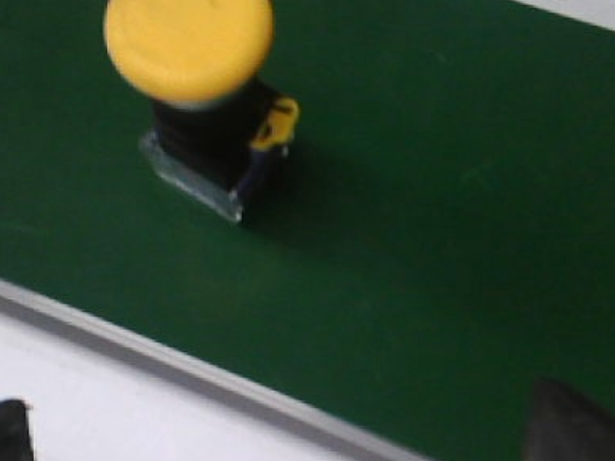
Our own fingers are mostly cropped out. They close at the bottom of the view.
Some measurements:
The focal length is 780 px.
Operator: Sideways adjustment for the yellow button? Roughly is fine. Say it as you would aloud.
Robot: Two centimetres left
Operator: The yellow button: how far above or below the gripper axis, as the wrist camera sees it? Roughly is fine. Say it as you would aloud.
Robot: Six centimetres up
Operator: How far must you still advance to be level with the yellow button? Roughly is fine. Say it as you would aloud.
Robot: Seven centimetres
